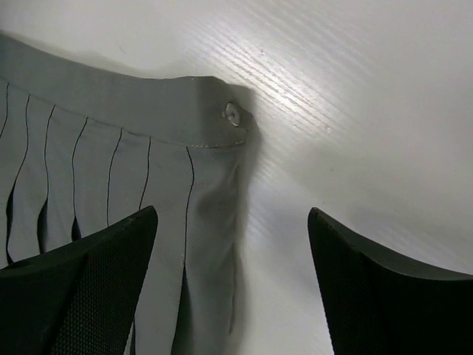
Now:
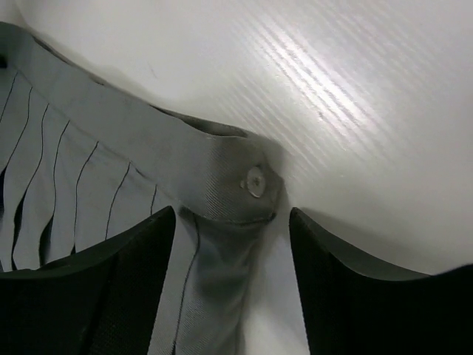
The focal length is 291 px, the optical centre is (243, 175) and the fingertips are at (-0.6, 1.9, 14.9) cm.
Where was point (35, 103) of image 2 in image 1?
[15, 97]
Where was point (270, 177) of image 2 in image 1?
[242, 112]
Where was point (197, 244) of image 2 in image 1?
[192, 176]
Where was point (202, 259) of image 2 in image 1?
[198, 186]
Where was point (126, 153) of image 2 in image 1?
[117, 121]
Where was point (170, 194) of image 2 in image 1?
[163, 140]
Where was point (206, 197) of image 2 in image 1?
[195, 129]
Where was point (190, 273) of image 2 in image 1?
[189, 201]
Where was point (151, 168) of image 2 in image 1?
[142, 127]
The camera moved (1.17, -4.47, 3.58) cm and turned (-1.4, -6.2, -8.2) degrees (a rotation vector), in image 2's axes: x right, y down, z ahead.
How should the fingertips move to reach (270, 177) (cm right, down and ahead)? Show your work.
In image 1: (242, 112)
Lens distortion: small
Without the rotation = (242, 112) rotated by (1.4, 6.2, 8.2) degrees = (283, 107)
Shift in y = 107 - 177 = -70 px
Pixels from centre = 107 - 175 = -68 px
Depth = (focal length * move down - pixels from centre * move ahead) / shift = (291 * (-4.47) - (-68) * 3.58) / (-70) = (-1300.77 - (-243.44)) / (-70) = -1057.33 / (-70) = 15.1 cm
Right of the camera = (x - centre x) * depth / focal length = (270 - 243) * 15.1 / 291 = 1.4 cm
Down from the camera = (y - centre y) * depth / focal length = (177 - 175) * 15.1 / 291 = 0.1 cm
From the fingertips = (right, down, depth) - fingertips = (1.4, 0.1, 15.1) - (-0.6, 1.9, 14.9) = (2.0, -1.8, 0.2) cm
Between the fingers? maybe
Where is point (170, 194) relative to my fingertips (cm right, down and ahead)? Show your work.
In image 1: (163, 140)
Lens distortion: small
Without the rotation = (163, 140) rotated by (1.4, 6.2, 8.2) degrees = (202, 125)
Shift in y = 125 - 194 = -69 px
Pixels from centre = 125 - 175 = -50 px
Depth = (focal length * move down - pixels from centre * move ahead) / shift = (291 * (-4.47) - (-50) * 3.58) / (-69) = (-1300.77 - (-179)) / (-69) = -1121.77 / (-69) = 16.3 cm
Right of the camera = (x - centre x) * depth / focal length = (170 - 243) * 16.3 / 291 = -4.1 cm
Down from the camera = (y - centre y) * depth / focal length = (194 - 175) * 16.3 / 291 = 1.1 cm
From the fingertips = (right, down, depth) - fingertips = (-4.1, 1.1, 16.3) - (-0.6, 1.9, 14.9) = (-3.5, -0.8, 1.4) cm
Between the fingers? maybe
